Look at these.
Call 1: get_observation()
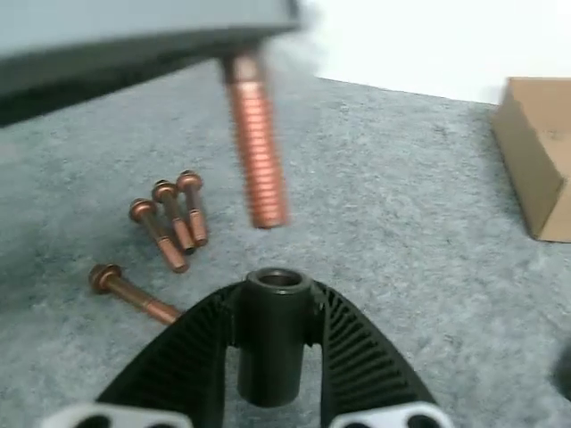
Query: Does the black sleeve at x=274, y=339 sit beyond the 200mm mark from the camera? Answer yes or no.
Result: no
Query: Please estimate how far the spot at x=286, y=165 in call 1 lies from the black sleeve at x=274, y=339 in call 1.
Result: 265mm
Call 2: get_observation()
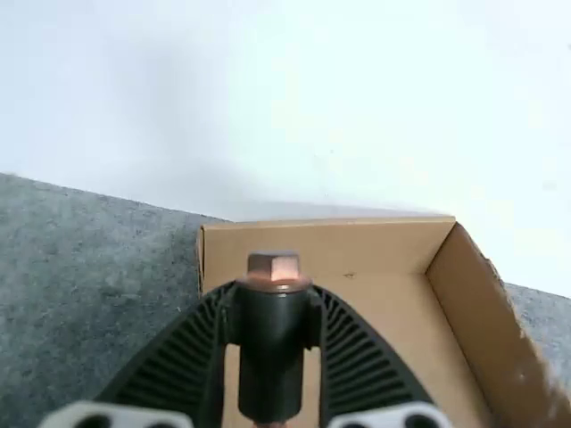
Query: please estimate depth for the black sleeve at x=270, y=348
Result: 106mm
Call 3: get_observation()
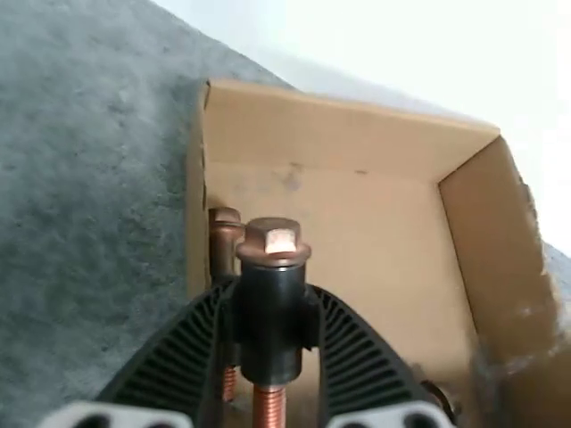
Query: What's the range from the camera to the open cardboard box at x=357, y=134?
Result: 200mm
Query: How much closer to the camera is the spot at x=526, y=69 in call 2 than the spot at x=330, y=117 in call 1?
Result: 226mm
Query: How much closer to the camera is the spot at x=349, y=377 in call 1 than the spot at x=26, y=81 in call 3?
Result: 97mm
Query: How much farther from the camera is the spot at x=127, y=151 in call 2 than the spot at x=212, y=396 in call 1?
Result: 181mm
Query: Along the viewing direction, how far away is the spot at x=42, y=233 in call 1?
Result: 302mm
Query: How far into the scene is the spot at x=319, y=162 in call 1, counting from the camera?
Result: 362mm
